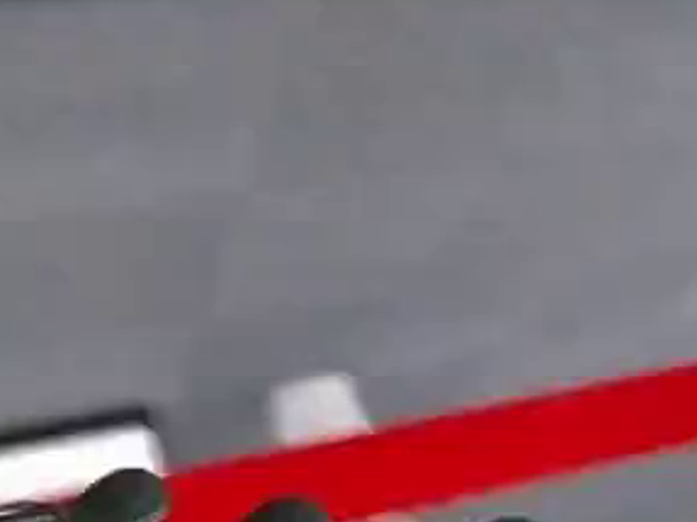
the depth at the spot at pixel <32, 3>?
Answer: About 1.37 m from the camera.
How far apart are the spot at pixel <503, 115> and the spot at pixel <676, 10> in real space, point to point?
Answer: Approximately 0.33 m.
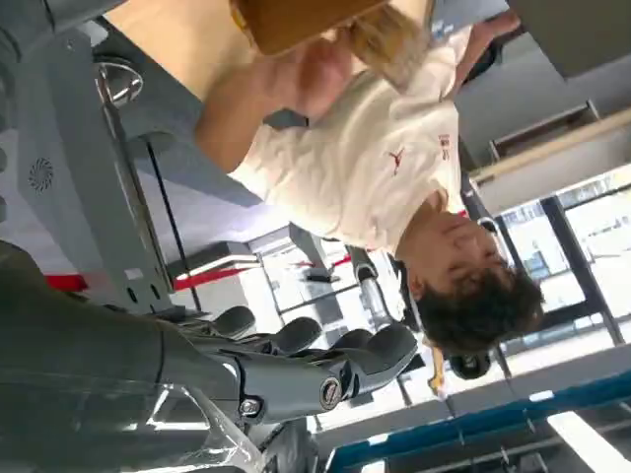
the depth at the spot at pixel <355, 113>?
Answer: About 0.86 m from the camera.
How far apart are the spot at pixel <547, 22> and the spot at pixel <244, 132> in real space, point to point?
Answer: Approximately 0.43 m.
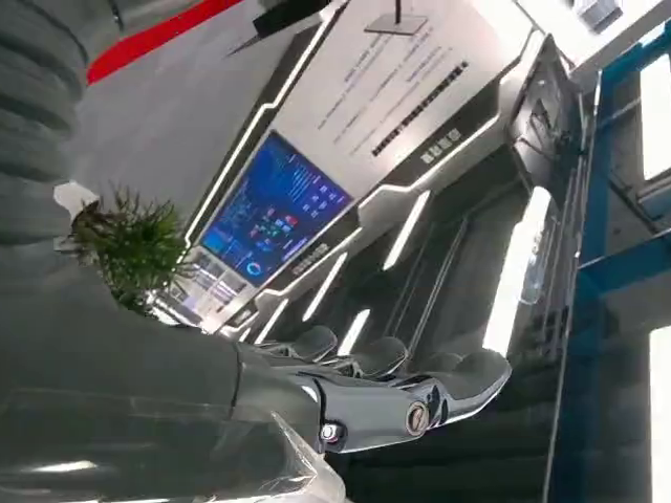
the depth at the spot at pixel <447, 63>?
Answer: About 4.80 m from the camera.
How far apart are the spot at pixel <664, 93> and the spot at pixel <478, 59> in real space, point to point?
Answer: Approximately 2.26 m.
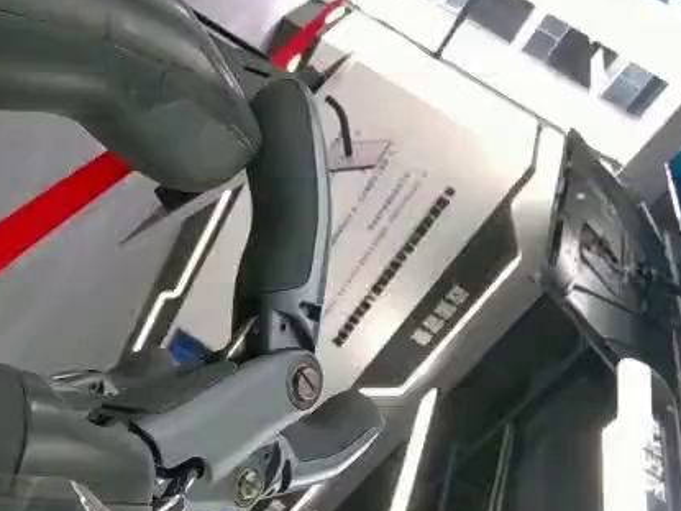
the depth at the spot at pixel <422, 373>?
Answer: About 5.99 m from the camera.
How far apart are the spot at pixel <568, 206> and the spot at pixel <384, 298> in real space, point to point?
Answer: Approximately 2.87 m.
